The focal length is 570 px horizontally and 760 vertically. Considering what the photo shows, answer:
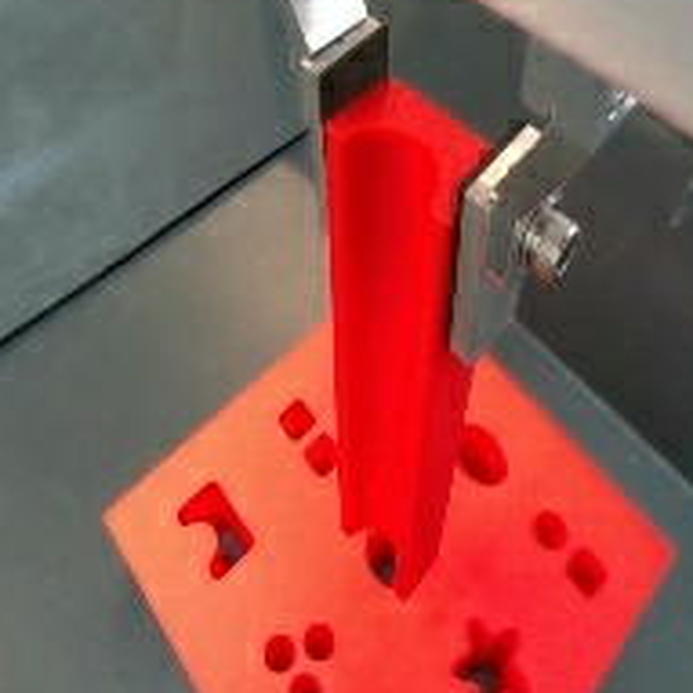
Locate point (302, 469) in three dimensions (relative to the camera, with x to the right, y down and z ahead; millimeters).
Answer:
(-25, 53, 326)

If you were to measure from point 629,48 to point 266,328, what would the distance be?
1.247 feet

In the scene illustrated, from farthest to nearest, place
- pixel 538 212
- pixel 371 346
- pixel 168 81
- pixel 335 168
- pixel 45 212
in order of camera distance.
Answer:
pixel 168 81, pixel 45 212, pixel 371 346, pixel 335 168, pixel 538 212

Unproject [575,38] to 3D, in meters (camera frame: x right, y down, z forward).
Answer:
(0.031, -0.031, 0.075)

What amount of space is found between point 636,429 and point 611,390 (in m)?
0.028

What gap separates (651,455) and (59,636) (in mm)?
391

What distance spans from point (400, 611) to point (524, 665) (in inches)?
2.55

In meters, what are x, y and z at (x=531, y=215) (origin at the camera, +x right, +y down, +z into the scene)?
(0.035, -0.019, 0.107)

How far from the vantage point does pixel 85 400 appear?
40.5 centimetres

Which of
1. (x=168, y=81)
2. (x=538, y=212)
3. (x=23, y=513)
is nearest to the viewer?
(x=538, y=212)

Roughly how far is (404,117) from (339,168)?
0.055ft

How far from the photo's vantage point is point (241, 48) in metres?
0.525

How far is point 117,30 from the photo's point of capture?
0.476 metres

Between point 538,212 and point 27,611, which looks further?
point 27,611

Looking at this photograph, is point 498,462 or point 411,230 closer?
point 411,230

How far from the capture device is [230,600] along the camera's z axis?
0.290 meters

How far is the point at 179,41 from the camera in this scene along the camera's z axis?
0.499 meters

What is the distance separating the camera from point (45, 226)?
44.3 cm

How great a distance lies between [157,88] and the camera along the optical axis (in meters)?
0.489

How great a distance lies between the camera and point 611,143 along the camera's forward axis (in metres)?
0.356

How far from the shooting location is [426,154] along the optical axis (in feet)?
0.399

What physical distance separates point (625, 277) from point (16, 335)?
435 millimetres

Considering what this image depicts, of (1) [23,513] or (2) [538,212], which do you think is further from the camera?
(1) [23,513]
